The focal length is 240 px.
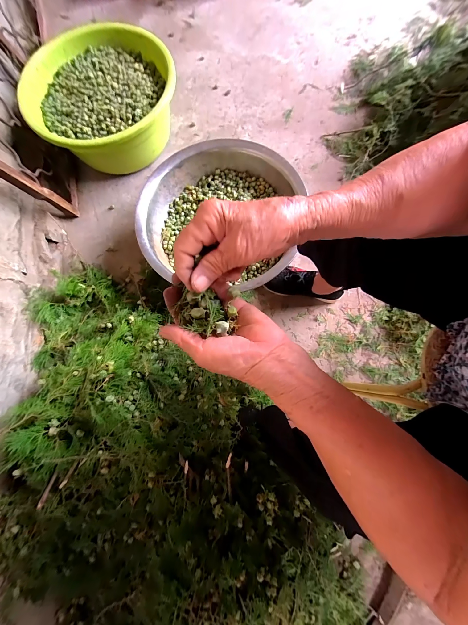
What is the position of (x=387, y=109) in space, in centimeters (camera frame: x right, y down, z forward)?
(48.2, -63.6, 74.8)

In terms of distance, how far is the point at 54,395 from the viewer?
49.2 cm

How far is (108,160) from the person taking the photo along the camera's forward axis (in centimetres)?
72.8

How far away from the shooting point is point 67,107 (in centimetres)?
71.9

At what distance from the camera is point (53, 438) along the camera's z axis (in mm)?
476

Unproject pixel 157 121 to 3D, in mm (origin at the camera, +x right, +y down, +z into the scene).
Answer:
(-222, -550, 689)

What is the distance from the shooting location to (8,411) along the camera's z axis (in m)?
0.52

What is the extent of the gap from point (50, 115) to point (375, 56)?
1.10 metres

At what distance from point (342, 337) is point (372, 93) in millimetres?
858

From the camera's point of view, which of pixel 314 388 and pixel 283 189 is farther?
pixel 283 189

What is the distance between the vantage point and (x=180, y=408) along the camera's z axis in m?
0.58

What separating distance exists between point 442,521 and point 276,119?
1.08m

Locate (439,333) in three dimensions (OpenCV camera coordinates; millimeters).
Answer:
(350, 35, 407)

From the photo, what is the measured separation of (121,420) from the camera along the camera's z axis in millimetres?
478

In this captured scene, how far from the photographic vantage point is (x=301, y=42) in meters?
0.91

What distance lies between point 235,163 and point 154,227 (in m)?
0.31

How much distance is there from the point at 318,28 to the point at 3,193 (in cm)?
126.2

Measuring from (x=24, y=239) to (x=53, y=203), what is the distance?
137mm

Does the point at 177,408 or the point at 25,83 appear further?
the point at 25,83

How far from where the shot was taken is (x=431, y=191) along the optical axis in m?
0.22

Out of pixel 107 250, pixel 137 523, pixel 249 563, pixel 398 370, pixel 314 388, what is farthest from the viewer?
pixel 107 250

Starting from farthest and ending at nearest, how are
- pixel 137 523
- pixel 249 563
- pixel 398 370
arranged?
pixel 398 370
pixel 137 523
pixel 249 563

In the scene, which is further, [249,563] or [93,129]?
[93,129]
